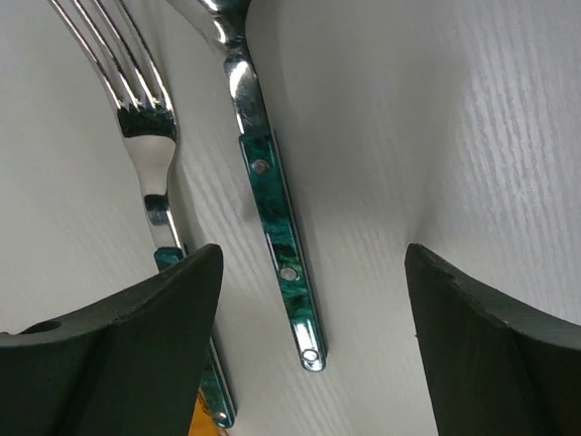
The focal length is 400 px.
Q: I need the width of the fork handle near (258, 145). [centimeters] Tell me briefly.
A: 1.2 cm wide.
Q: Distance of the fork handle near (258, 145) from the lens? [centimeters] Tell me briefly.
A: Roughly 13.7 cm from the viewpoint.
